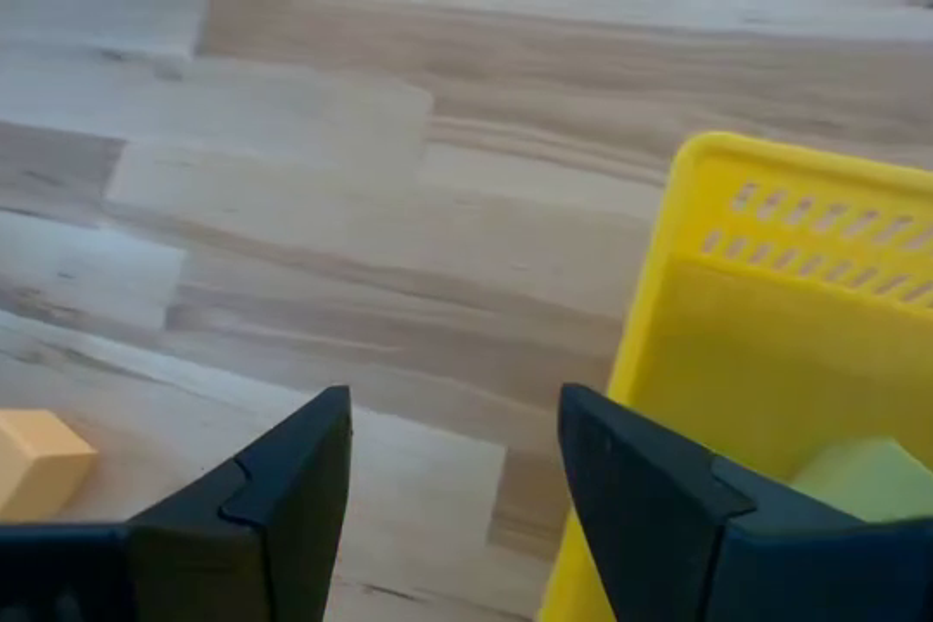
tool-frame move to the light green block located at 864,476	right: 10.7 centimetres, then down: 3.4 centimetres, then forward: 2.4 centimetres
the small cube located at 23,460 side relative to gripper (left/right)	left
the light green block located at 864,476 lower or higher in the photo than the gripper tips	lower
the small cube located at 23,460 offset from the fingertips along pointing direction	7.1 centimetres
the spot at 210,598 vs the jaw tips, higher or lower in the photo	lower
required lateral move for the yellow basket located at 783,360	right
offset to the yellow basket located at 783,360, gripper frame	right: 10.9 centimetres, then down: 2.1 centimetres, then forward: 6.6 centimetres
